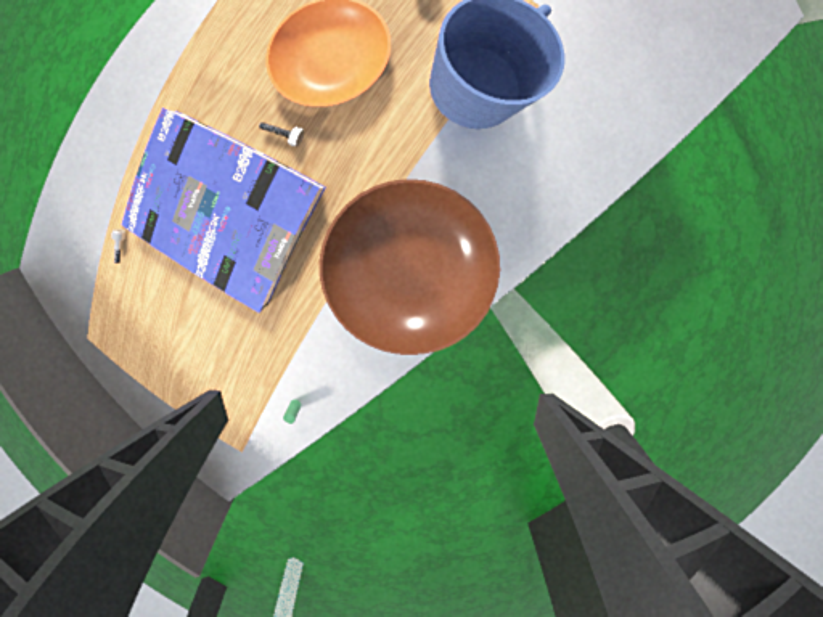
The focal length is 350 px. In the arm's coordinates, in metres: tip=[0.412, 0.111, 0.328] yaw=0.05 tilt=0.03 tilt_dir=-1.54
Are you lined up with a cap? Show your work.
Cap: pixel (291, 412)
Spot straight below the gripper: (396, 255)
Error right in the picture: about -0.127 m
Error up in the picture: about -0.178 m
Picture right, in the arm's axes = (cos(yaw), sin(yaw)) = (cos(0.05), sin(0.05)) = (0.999, 0.050)
Picture up, in the arm's axes = (-sin(yaw), cos(yaw)) = (-0.050, 0.999)
Move = error right * picture right + error up * picture up = -0.127 * (0.999, 0.050) + (-0.178) * (-0.050, 0.999) = (-0.118, -0.184) m
Goal = tip + move = (0.412, 0.111) + (-0.118, -0.184) = (0.294, -0.073) m
Length of the move = sqrt((-0.118)^2 + (-0.184)^2) = 0.219 m
Lined up (within 0.02 m)? 0.219 >= 0.02, so no
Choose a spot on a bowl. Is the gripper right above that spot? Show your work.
Bowl: pixel (409, 267)
Spot straight below the gripper: (396, 255)
Error right in the picture: about 0.012 m
Error up in the picture: about -0.013 m
Picture right, in the arm's axes = (cos(yaw), sin(yaw)) = (cos(0.05), sin(0.05)) = (0.999, 0.050)
Picture up, in the arm's axes = (-sin(yaw), cos(yaw)) = (-0.050, 0.999)
Move = error right * picture right + error up * picture up = 0.012 * (0.999, 0.050) + (-0.013) * (-0.050, 0.999) = (0.013, -0.012) m
Goal = tip + move = (0.412, 0.111) + (0.013, -0.012) = (0.425, 0.099) m
Length of the move = sqrt(0.013^2 + (-0.012)^2) = 0.018 m
Lined up (within 0.02 m)? 0.018 < 0.02, so yes
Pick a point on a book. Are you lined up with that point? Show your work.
Book: pixel (219, 208)
Spot straight below the gripper: (396, 255)
Error right in the picture: about -0.176 m
Error up in the picture: about 0.059 m
Picture right, in the arm's axes = (cos(yaw), sin(yaw)) = (cos(0.05), sin(0.05)) = (0.999, 0.050)
Picture up, in the arm's axes = (-sin(yaw), cos(yaw)) = (-0.050, 0.999)
Move = error right * picture right + error up * picture up = -0.176 * (0.999, 0.050) + 0.059 * (-0.050, 0.999) = (-0.179, 0.050) m
Goal = tip + move = (0.412, 0.111) + (-0.179, 0.050) = (0.233, 0.161) m
Length of the move = sqrt((-0.179)^2 + 0.050^2) = 0.186 m
Lined up (within 0.02 m)? 0.186 >= 0.02, so no
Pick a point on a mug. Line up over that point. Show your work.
Mug: pixel (494, 61)
Spot straight below the gripper: (396, 255)
Error right in the picture: about 0.096 m
Error up in the picture: about 0.201 m
Picture right, in the arm's axes = (cos(yaw), sin(yaw)) = (cos(0.05), sin(0.05)) = (0.999, 0.050)
Picture up, in the arm's axes = (-sin(yaw), cos(yaw)) = (-0.050, 0.999)
Move = error right * picture right + error up * picture up = 0.096 * (0.999, 0.050) + 0.201 * (-0.050, 0.999) = (0.086, 0.206) m
Goal = tip + move = (0.412, 0.111) + (0.086, 0.206) = (0.498, 0.317) m
Length of the move = sqrt(0.086^2 + 0.206^2) = 0.223 m
Lined up before moving (within 0.02 m)? 0.223 >= 0.02, so no
